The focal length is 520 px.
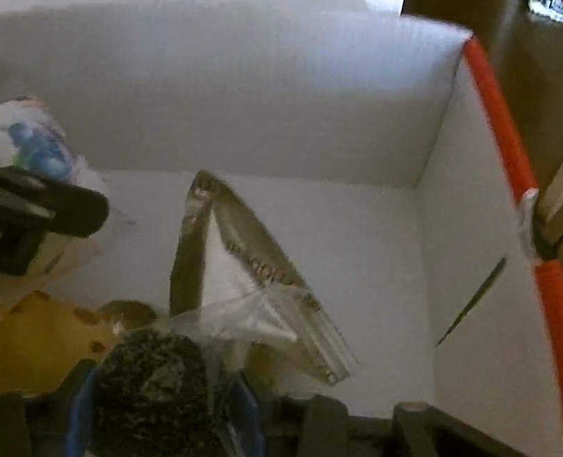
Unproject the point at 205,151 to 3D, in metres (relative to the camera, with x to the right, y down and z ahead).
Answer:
(-0.041, -0.042, 0.281)

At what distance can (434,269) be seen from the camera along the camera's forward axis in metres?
0.258

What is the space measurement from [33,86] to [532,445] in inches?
10.55

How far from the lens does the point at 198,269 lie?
192 millimetres

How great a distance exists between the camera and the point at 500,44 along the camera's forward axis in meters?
1.896

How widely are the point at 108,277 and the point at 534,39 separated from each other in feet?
7.516

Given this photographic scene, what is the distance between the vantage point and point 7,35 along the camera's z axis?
0.212 metres

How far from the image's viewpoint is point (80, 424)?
0.093 meters

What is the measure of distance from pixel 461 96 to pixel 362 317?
11.6 centimetres

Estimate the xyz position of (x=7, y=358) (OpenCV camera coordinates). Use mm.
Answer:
(-103, 50, 173)

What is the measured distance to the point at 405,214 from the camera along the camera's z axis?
0.289 m

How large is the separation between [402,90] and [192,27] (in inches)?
4.13

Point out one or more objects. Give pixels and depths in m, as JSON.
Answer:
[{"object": "crinkled silver foil pouch", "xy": [234, 264], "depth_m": 0.191}]

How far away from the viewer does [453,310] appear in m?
0.226

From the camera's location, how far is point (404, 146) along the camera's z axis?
27.5cm

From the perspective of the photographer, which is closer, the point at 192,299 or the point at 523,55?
the point at 192,299

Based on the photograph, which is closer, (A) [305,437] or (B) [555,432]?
(A) [305,437]

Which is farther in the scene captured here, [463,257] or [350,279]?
[350,279]
